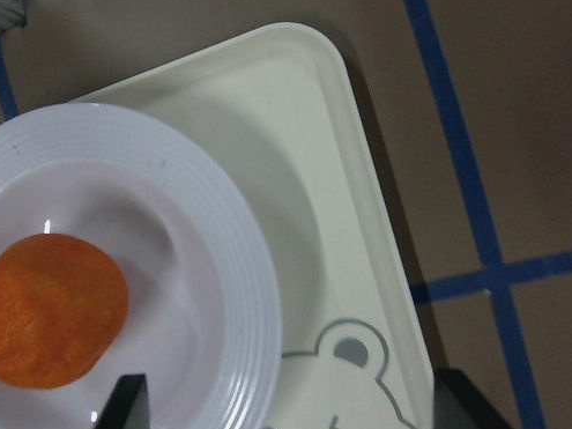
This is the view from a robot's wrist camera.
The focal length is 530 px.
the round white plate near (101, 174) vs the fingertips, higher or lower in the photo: Higher
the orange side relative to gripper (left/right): Left
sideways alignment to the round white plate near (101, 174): 8.9 centimeters left
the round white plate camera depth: 27.8 centimeters
